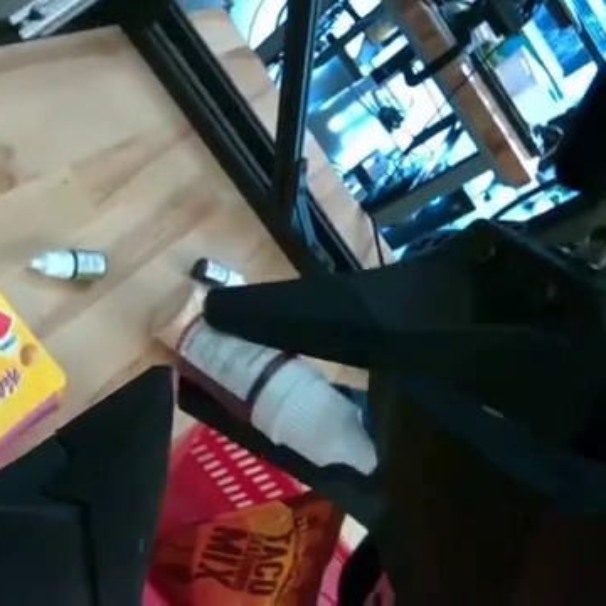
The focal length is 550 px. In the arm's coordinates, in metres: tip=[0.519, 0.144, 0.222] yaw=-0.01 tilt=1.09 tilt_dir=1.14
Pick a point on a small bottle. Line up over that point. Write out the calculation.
Small bottle: pixel (68, 263)
Spot straight below the gripper: (270, 397)
Gap right in the picture ≈ 0.017 m (measured parallel to the ground, though from here the point appears left of the landing spot)
Gap up in the picture ≈ 0.160 m
Picture right, in the arm's axes = (cos(yaw), sin(yaw)) = (cos(-0.01), sin(-0.01)) = (1.000, -0.010)
Picture up, in the arm's axes = (-sin(yaw), cos(yaw)) = (0.010, 1.000)
Move = gap right × picture right + gap up × picture up = 0.017 × (1.000, -0.010) + 0.160 × (0.010, 1.000) = (0.019, 0.160) m
Goal = tip + move = (0.519, 0.144) + (0.019, 0.160) = (0.538, 0.304) m
Distance to move = √(0.019² + 0.160²) = 0.161 m
Lined up already (within 0.02 m)? 0.161 ≥ 0.02, so no
